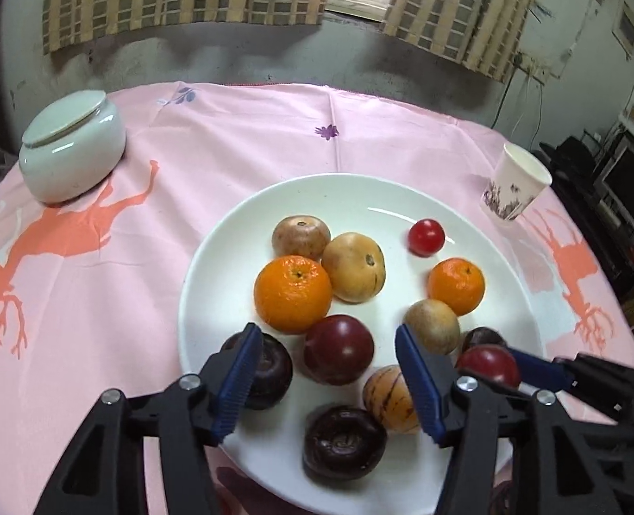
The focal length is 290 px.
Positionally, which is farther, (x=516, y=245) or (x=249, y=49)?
(x=249, y=49)

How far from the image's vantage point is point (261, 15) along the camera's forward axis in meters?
0.52

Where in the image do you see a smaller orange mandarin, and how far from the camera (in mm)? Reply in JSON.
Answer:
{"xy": [456, 286], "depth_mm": 182}

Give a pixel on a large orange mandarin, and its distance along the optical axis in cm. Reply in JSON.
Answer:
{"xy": [292, 294], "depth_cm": 15.2}

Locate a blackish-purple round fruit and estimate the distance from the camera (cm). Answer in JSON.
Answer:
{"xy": [343, 442], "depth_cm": 11.6}

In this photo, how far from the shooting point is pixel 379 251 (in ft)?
0.62

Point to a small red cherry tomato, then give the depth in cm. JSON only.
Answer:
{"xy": [425, 236], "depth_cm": 22.0}

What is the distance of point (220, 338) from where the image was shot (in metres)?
0.15

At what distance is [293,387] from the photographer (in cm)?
15.3

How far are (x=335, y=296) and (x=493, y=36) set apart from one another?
0.88m

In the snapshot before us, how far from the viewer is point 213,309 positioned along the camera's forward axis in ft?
0.53

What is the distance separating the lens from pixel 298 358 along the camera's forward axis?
166 mm

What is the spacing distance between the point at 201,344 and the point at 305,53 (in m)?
0.86

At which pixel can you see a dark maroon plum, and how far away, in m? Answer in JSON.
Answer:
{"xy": [338, 349], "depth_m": 0.136}

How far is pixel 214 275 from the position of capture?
170 mm

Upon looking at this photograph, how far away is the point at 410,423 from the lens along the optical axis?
0.12 m

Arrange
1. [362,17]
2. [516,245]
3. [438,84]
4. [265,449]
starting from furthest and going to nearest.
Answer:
1. [438,84]
2. [362,17]
3. [516,245]
4. [265,449]

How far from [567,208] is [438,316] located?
3.777ft

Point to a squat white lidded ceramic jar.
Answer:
(72, 151)

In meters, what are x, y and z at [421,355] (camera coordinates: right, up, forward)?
(0.036, -0.035, 0.091)

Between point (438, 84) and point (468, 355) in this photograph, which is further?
point (438, 84)

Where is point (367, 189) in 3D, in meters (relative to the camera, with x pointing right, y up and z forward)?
(0.044, 0.060, 0.244)
